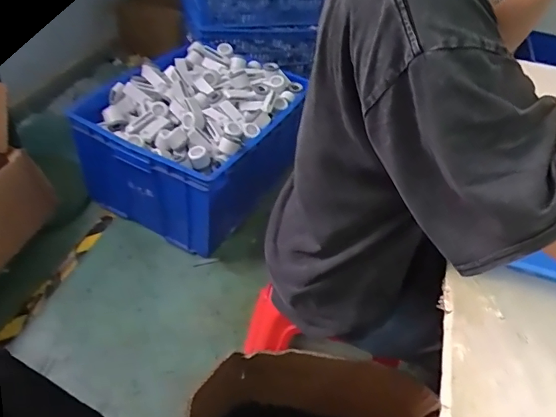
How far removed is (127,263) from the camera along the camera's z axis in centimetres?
149.1

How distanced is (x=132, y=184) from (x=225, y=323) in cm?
53.0

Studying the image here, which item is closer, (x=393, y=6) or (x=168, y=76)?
(x=393, y=6)

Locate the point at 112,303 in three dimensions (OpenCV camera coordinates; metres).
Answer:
(-0.504, 0.290, 1.374)

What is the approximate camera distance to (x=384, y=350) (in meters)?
0.77

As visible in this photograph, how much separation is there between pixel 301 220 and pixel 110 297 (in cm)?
91.1

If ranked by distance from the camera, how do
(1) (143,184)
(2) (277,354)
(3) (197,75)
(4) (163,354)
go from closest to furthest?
(2) (277,354) → (4) (163,354) → (1) (143,184) → (3) (197,75)

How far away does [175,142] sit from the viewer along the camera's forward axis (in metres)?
1.40

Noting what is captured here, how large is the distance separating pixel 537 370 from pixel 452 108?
0.34m

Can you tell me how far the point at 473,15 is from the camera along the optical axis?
1.313 ft

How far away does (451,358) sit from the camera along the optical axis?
1.705ft

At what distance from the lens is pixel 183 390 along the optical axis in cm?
122.1

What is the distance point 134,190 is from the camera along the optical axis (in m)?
1.46

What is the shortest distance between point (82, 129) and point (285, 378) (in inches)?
38.57

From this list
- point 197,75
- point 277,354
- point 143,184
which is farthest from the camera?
point 197,75

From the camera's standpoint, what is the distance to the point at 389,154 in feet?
1.52

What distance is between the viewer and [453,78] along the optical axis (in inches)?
15.00

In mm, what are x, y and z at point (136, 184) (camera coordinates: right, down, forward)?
(-450, -75, 1433)

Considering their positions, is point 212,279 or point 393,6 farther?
point 212,279

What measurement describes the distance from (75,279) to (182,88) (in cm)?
71.7

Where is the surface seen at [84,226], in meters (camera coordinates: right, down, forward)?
(-0.647, 0.059, 1.510)

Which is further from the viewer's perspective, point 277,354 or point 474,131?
point 277,354

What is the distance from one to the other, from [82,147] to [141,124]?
0.20 meters
